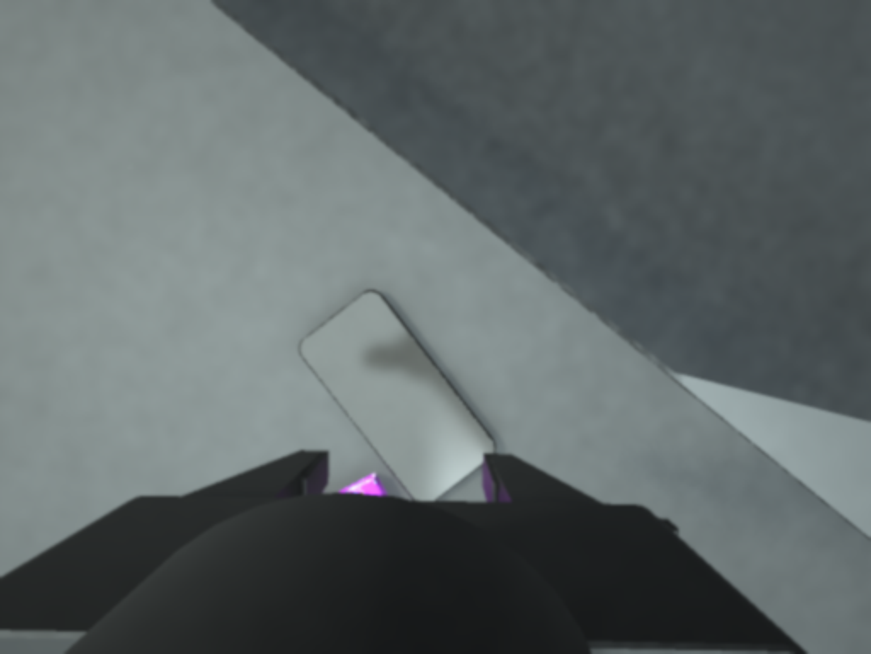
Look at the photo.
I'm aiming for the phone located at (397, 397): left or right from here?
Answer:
Left.
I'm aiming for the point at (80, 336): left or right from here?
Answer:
Left.
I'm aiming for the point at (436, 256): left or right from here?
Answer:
Right.
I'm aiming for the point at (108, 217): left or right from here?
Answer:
Left.
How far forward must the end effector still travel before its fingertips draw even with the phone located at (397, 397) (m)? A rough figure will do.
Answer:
0.15 meters.
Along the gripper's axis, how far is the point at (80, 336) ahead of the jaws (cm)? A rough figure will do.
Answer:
15 centimeters.
